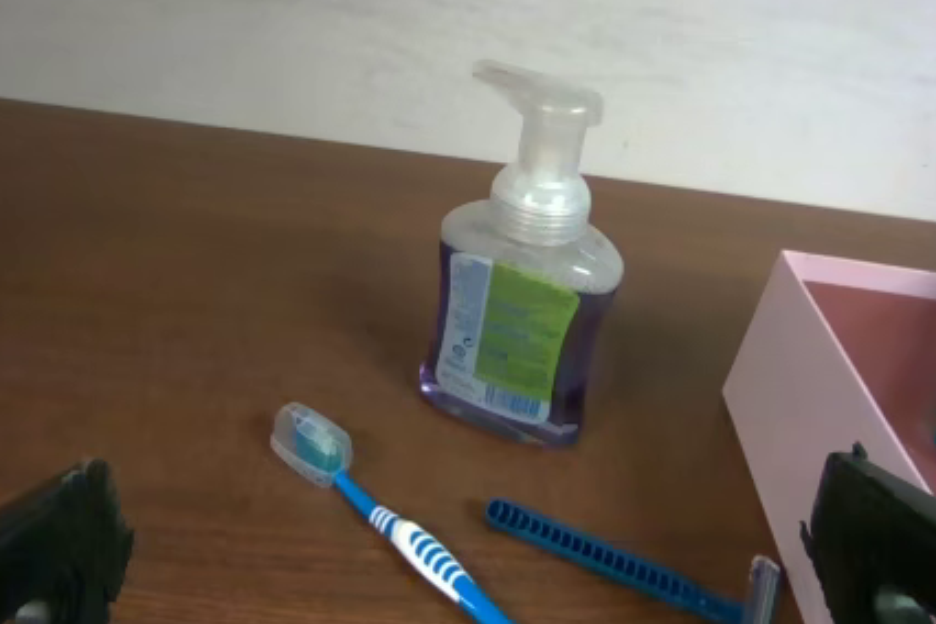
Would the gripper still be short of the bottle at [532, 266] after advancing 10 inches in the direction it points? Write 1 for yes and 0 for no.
0
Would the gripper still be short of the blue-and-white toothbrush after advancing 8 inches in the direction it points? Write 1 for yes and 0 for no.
0
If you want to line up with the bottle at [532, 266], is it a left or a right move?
right
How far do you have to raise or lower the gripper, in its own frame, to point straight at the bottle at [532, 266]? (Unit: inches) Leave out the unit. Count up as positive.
-2.5
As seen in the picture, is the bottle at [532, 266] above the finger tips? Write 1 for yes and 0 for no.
1
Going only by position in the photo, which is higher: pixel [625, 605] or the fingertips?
the fingertips
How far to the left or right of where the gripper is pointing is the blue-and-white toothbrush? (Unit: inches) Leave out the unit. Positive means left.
2.8
